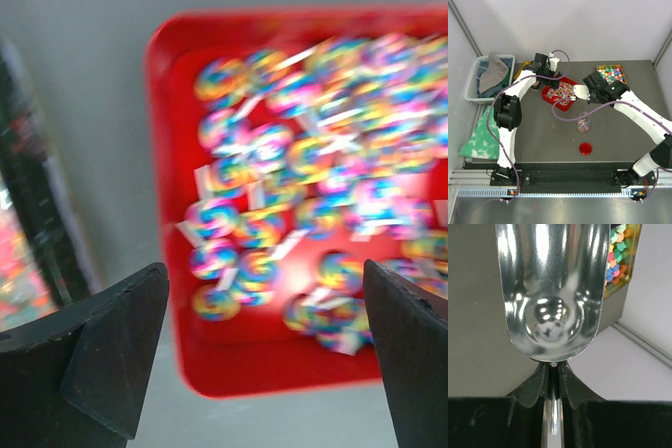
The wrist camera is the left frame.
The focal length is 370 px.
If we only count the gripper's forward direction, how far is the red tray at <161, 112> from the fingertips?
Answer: 9.0 cm
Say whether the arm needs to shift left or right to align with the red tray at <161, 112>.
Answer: left
